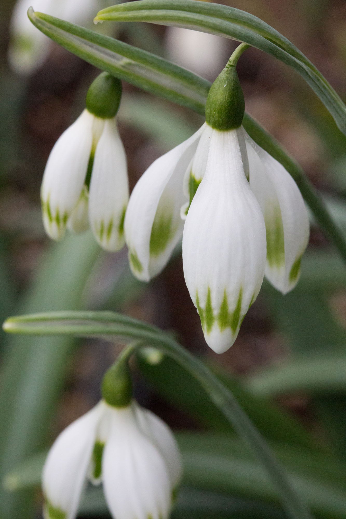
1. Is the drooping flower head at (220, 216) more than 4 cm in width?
no
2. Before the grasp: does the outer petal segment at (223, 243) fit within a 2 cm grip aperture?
yes
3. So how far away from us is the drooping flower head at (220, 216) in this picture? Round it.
~9 cm
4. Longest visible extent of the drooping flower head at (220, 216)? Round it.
~3 cm
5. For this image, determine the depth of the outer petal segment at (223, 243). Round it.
~9 cm
